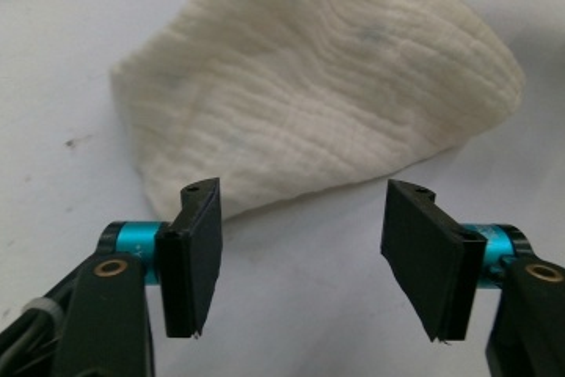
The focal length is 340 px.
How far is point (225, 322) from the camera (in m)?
0.131
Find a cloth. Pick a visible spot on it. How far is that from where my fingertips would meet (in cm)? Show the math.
Where the fingertips would meet: pixel (299, 211), depth ≈ 11.4 cm
Cloth: pixel (289, 98), depth ≈ 15.4 cm
Forward = object depth - fingertip depth = 15.4 - 11.4 = 4.0 cm
Right of the fingertips ≈ -0.1 cm
Down from the fingertips ≈ -4.8 cm
Total distance = √(forward² + right² + down²) = √(4.0² + (-0.1)² + (-4.8)²) = 6.2 cm
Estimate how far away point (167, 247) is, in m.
0.071
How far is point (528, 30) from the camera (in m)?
0.267
